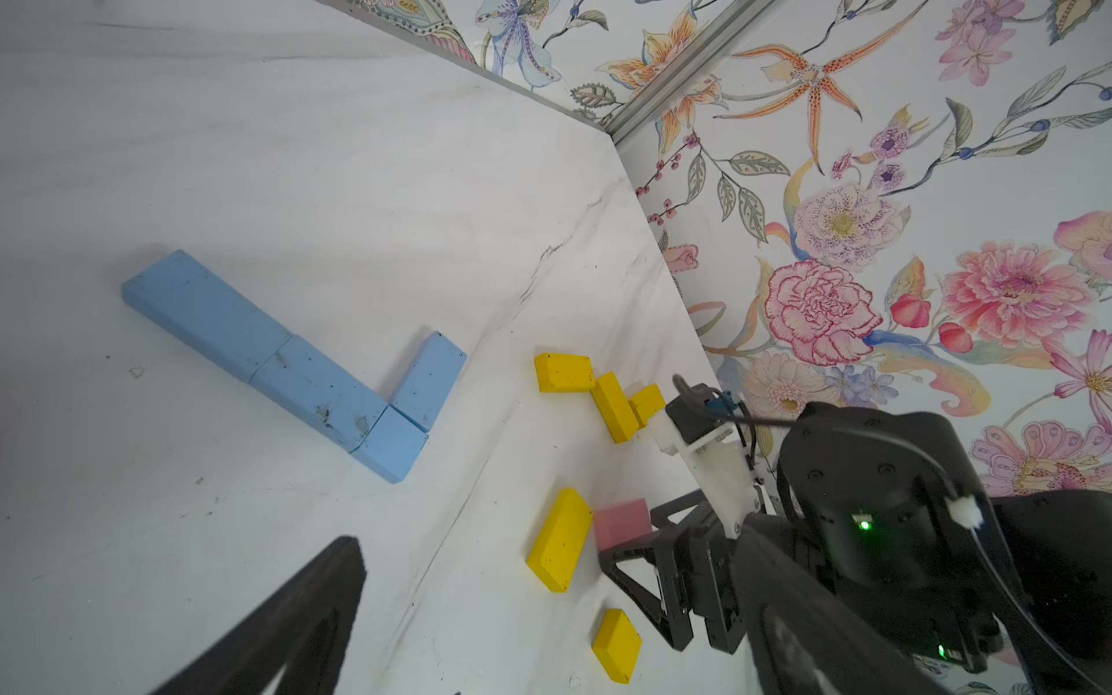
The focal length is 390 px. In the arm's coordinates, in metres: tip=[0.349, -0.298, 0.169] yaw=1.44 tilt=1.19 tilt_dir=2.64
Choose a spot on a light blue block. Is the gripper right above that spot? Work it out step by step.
Light blue block: at (175, 293)
Where the gripper would land: (337, 585)
Error right in the image ~ -0.106 m
Error up in the image ~ 0.104 m
Image right, in the arm's axes = (cos(yaw), sin(yaw)) = (cos(1.44), sin(1.44)) = (0.130, 0.991)
Image up, in the arm's axes = (-sin(yaw), cos(yaw)) = (-0.991, 0.130)
Move = error right * image right + error up * image up = -0.106 * (0.130, 0.991) + 0.104 * (-0.991, 0.130) = (-0.117, -0.092) m
New position = tip + move = (0.349, -0.298) + (-0.117, -0.092) = (0.232, -0.390) m
Length of the move = sqrt((-0.117)**2 + (-0.092)**2) = 0.149 m
Lined up (within 0.02 m)? 0.149 >= 0.02, so no
